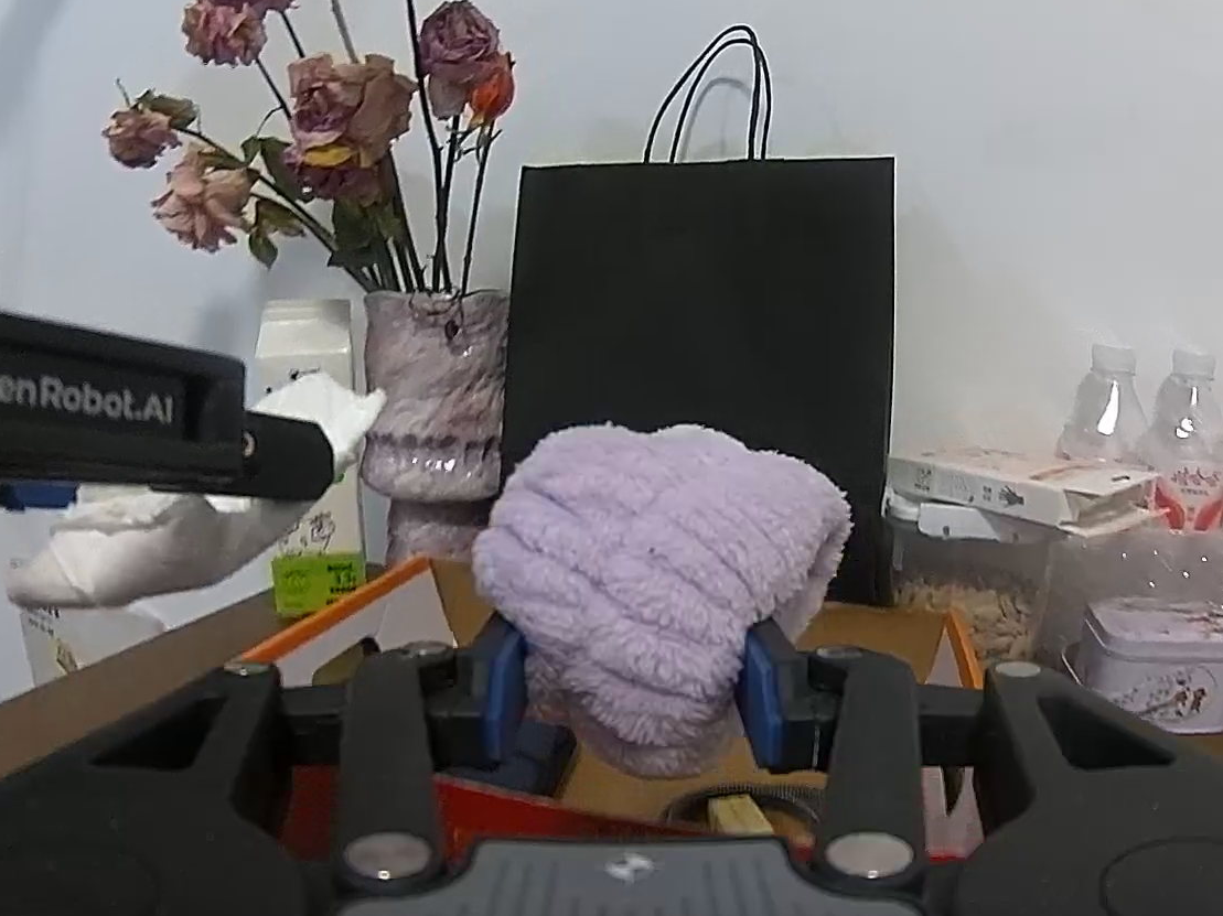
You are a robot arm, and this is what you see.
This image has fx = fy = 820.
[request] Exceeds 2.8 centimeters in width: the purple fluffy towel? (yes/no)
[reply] yes
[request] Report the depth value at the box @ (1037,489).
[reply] ~41.7 centimeters
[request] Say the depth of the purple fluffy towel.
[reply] ~12.8 centimeters
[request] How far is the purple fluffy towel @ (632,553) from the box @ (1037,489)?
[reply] ~36.6 centimeters
